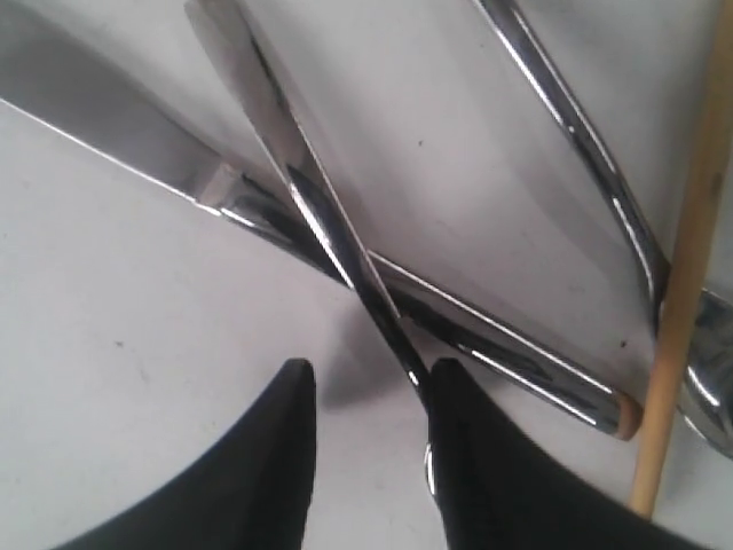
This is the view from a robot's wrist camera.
**Question:** What left-right shift would put the TCP in line with the steel knife @ (104,115), in cm?
**Answer:** It comes to 5.6 cm to the left.

**Question:** In gripper-forward terms, how far away is the steel knife @ (104,115) from the tips, in cm?
**Answer:** Something like 2.0 cm.

